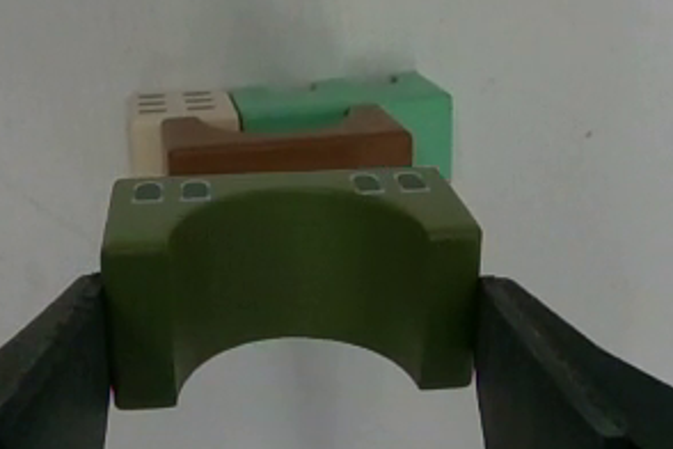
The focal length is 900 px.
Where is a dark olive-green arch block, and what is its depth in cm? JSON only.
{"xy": [291, 253], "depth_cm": 15.3}
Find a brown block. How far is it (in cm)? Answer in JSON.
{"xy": [287, 145], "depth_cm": 21.5}
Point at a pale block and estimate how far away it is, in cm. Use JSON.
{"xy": [147, 129], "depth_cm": 23.4}
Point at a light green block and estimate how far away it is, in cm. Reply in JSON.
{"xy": [433, 122], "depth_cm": 25.0}
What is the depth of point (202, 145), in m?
0.215
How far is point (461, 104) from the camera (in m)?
0.282
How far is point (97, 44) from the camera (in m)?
0.254
